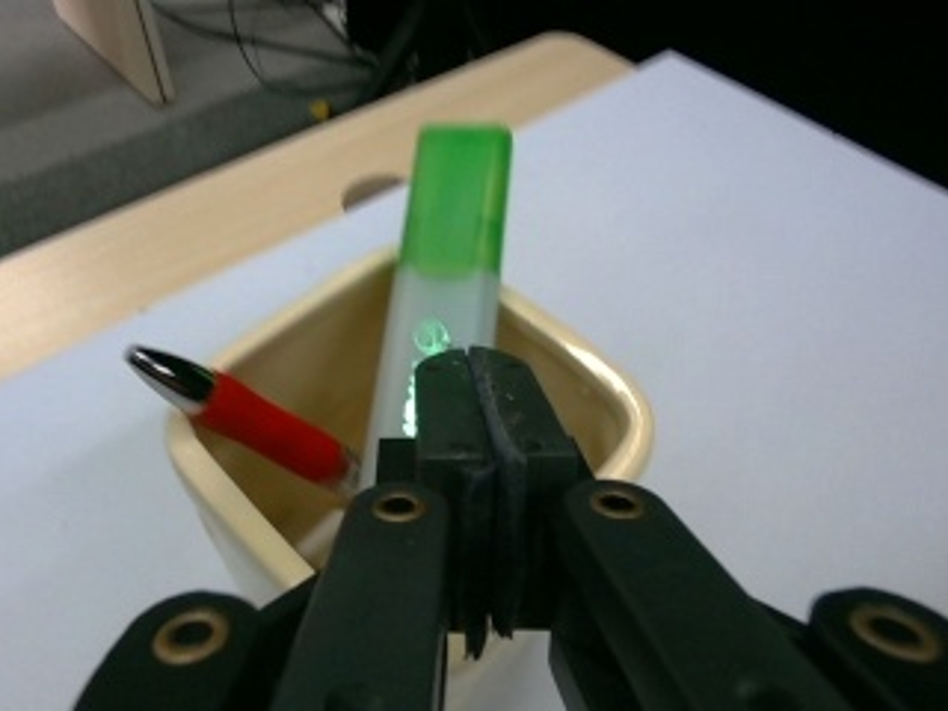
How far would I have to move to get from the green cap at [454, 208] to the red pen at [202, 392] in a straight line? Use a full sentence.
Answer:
The direct distance between the green cap at [454, 208] and the red pen at [202, 392] works out to 70 millimetres.
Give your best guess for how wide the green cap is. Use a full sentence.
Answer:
Measured across, the green cap comes to 22 millimetres.
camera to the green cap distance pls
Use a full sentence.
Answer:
The green cap lies at roughly 149 millimetres from the camera.
